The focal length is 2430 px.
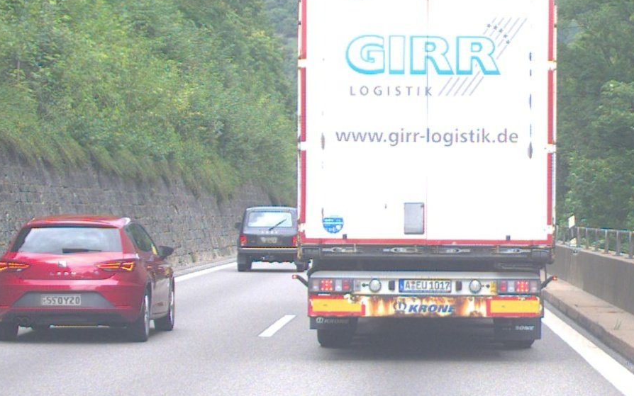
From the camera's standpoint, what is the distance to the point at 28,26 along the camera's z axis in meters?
43.5

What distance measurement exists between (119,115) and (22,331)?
25061mm

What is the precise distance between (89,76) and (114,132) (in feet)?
4.36

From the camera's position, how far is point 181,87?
65.7 metres

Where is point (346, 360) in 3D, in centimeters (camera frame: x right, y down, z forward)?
(29, 159, 2392)

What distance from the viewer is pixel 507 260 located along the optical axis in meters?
23.6

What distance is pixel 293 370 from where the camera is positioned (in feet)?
73.5

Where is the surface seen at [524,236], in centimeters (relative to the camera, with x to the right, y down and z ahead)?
(199, 36, 2321)

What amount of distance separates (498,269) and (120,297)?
13.7 feet

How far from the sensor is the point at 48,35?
46.2m

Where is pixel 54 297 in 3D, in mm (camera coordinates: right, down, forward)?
(-2799, 1066, 26182)

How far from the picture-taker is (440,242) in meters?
23.3

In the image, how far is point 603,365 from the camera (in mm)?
23430

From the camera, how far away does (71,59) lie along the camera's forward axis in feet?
161

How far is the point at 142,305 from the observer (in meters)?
26.4

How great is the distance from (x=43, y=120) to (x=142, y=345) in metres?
17.5
